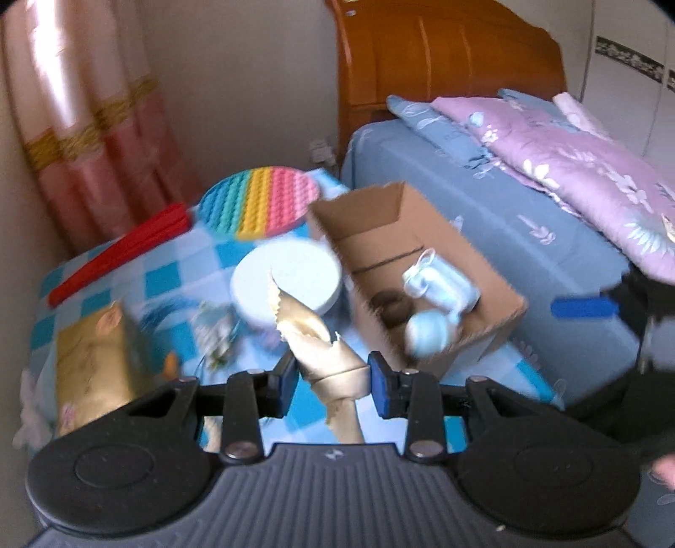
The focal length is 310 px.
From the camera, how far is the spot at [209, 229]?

~0.445 metres.

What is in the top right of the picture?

a bed

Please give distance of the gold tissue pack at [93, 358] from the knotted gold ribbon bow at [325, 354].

~0.239 metres.

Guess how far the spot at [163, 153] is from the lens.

~0.803 metres.

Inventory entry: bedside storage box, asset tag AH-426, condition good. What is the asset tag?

AH-426

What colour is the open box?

brown

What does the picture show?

A black gripper holds a knotted piece of shiny fabric over a cluttered table with a checked cloth, next to a bed.

